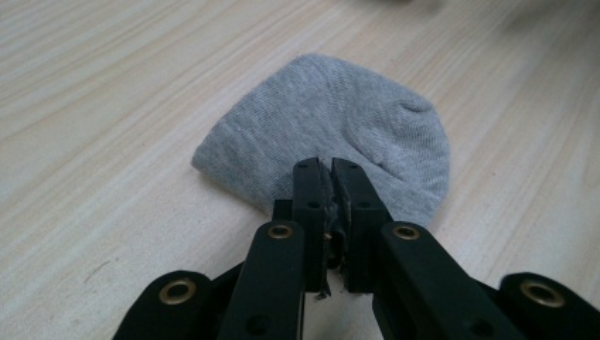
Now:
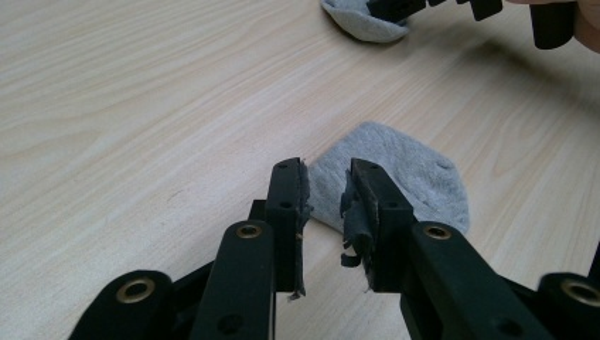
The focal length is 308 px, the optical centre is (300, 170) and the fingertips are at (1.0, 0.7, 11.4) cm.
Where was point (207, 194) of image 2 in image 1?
[145, 265]
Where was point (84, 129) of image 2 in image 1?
out of view
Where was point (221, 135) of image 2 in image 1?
[168, 164]
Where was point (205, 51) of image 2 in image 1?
[151, 35]
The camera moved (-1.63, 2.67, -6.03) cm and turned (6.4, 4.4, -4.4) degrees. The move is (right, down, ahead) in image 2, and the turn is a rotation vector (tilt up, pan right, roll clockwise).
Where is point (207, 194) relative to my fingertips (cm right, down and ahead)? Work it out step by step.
Match in image 1: (145, 265)
Lens distortion: small
Corrected for the turn = (145, 265) rotated by (-6.4, -4.4, 4.4) degrees = (98, 295)
Parallax in x = 98 - 207 = -109 px
Pixels from centre = 98 - 300 = -202 px
Depth = (focal length · move right - pixels from centre · move ahead) / parallax = (308 · (-1.63) - (-202) · (-6.03)) / (-109) = (-502.04 - 1218.06) / (-109) = -1720.1 / (-109) = 15.8 cm
Right of the camera = (x - centre x) · depth / focal length = (207 - 300) · 15.8 / 308 = -4.8 cm
Down from the camera = (y - centre y) · depth / focal length = (194 - 170) · 15.8 / 308 = 1.2 cm
Offset = (right, down, depth) - fingertips = (-4.8, 1.2, 15.8) - (1.0, 0.7, 11.4) = (-5.8, 0.5, 4.4) cm
Between the fingers? no
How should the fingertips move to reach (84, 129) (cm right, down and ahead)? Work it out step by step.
Match in image 1: out of view, so can't triangulate
Depth ≈ 16.6 cm
Right of the camera ≈ -11.8 cm
Down from the camera ≈ -2.2 cm
Offset = (right, down, depth) - fingertips = (-11.8, -2.2, 16.6) - (1.0, 0.7, 11.4) = (-12.8, -2.9, 5.2) cm
Between the fingers? no
